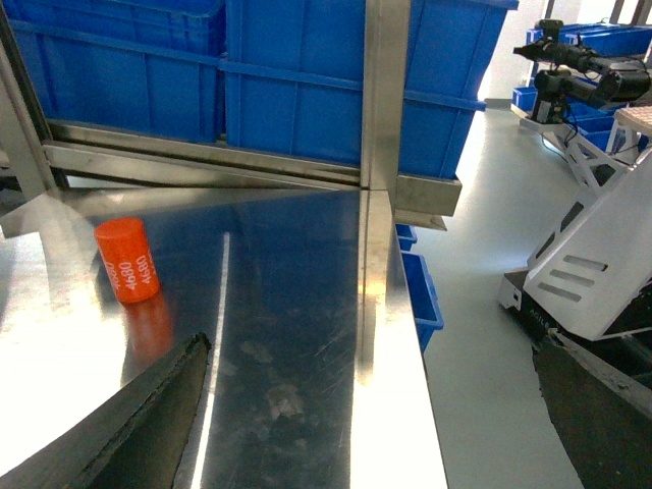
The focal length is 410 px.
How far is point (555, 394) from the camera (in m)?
0.09
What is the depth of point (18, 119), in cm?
68.5
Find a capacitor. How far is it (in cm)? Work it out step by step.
Location: (128, 260)
Edge pixels: (115, 218), (141, 301)
Span in the image = √((141 - 115)² + (301 - 218)²) = 87 px
Real span ≈ 9.4 cm
Depth = focal length · real span / span in the image = 410 · 9.4 / 87 = 44.3 cm
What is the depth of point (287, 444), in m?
0.30
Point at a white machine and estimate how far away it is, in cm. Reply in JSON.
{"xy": [601, 265], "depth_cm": 123.4}
